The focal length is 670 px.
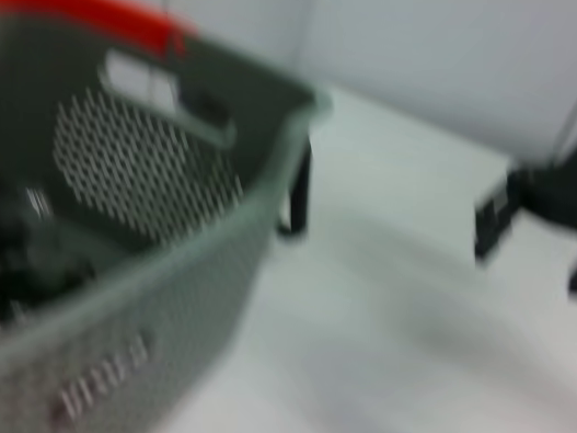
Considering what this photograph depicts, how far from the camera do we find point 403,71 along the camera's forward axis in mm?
981

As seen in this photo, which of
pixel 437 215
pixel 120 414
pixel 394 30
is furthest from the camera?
pixel 394 30

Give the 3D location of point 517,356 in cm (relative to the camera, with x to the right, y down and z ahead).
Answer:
(17.4, 10.7, 51.9)

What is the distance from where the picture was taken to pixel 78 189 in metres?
0.499

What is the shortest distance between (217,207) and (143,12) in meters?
0.136

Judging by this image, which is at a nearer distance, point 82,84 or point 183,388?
point 183,388

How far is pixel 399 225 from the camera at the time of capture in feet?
2.121

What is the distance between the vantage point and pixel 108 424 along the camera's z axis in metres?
0.309

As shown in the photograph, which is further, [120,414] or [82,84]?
[82,84]

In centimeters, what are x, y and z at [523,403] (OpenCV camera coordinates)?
(16.3, 13.0, 47.5)

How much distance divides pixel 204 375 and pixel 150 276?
166 millimetres

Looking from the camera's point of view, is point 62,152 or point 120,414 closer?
point 120,414

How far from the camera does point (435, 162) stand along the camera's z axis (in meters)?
0.799

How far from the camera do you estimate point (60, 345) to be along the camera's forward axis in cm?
23.6

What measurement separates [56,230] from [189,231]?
108 millimetres

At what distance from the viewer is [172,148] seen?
17.78 inches

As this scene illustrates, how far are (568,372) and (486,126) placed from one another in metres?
0.512

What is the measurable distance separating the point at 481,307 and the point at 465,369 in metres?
0.087

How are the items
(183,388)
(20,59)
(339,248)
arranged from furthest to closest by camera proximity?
(339,248), (20,59), (183,388)

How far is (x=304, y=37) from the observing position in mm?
1020

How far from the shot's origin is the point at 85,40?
450mm

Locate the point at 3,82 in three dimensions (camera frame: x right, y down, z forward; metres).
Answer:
(-0.200, -0.094, 0.464)

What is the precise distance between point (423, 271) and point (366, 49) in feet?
1.633
